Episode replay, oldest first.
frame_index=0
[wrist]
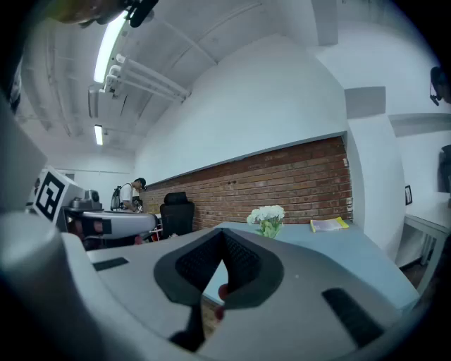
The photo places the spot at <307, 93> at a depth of sixty-one centimetres.
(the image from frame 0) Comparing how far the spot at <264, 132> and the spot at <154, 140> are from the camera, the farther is the spot at <154, 140>.
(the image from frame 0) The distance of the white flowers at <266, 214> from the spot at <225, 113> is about one hundred thirteen centimetres.
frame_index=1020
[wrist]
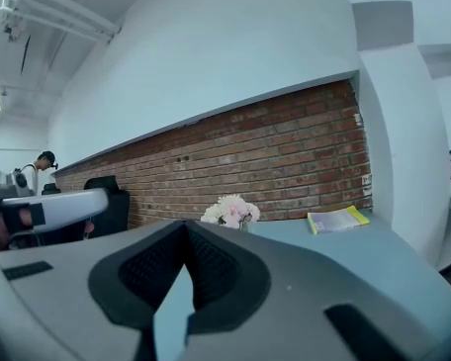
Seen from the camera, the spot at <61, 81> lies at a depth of one hundred thirty-five centimetres.
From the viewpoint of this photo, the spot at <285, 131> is seventy-nine centimetres away.
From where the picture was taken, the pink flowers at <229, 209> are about thirty-five centimetres away.
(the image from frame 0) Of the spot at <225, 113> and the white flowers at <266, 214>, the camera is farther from the spot at <225, 113>.
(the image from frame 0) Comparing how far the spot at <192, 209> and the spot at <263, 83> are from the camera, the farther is the spot at <192, 209>.
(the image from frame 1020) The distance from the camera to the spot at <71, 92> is one hundred forty-one centimetres.
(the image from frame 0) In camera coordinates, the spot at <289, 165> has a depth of eighty-four centimetres.
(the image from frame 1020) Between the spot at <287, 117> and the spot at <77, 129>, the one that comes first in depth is the spot at <287, 117>.
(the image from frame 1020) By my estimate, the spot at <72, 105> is one hundred forty centimetres from the camera.
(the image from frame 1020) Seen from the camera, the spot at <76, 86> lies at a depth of one hundred thirty-one centimetres.
